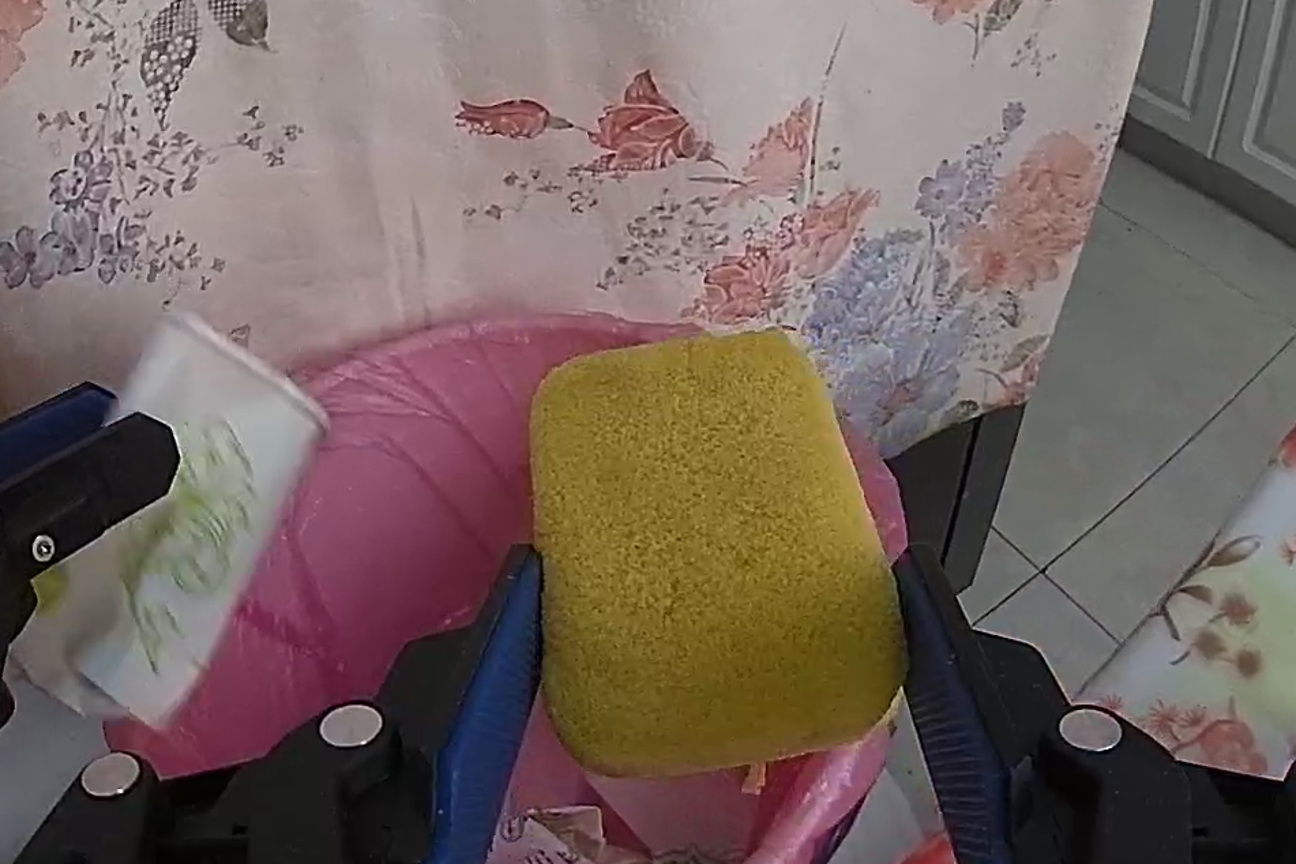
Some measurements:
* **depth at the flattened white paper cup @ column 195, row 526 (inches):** 6.0
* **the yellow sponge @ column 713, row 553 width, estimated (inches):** 1.8
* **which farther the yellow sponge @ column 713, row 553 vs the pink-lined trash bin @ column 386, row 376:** pink-lined trash bin
